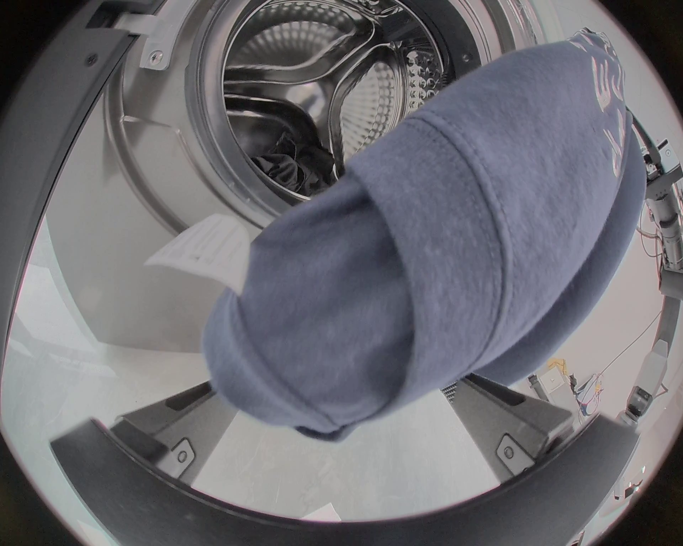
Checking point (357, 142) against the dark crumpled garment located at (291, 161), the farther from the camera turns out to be point (357, 142).
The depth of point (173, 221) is 4.9 inches.
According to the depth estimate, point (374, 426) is 14.4 inches from the camera.
